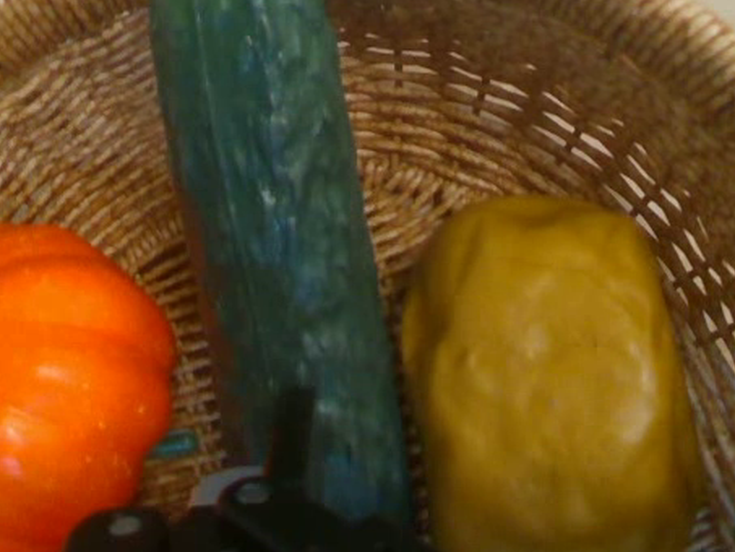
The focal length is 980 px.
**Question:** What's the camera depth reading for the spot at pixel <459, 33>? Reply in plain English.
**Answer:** It's 8.8 in away.

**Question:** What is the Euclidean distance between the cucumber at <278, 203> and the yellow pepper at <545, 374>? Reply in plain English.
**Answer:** 2.4 in or so.

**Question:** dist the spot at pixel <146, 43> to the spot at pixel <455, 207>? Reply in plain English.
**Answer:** Estimated: 3.5 in.

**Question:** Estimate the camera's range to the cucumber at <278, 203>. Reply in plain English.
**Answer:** About 7.3 in.

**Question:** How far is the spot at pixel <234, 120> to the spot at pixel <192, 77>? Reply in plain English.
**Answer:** Roughly 0.5 in.

